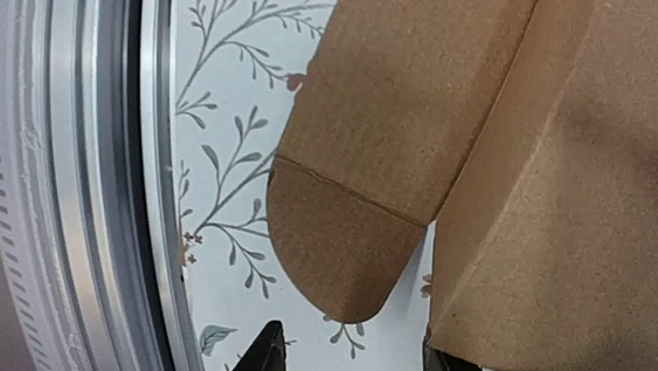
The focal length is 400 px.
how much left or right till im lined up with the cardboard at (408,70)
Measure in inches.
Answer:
right: 0.7 in
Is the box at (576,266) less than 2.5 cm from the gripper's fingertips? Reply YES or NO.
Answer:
NO
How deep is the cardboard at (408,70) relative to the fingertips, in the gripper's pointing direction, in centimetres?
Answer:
approx. 5.5 cm
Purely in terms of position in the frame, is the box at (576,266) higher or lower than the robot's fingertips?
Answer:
higher
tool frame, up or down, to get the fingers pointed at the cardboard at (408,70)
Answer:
up
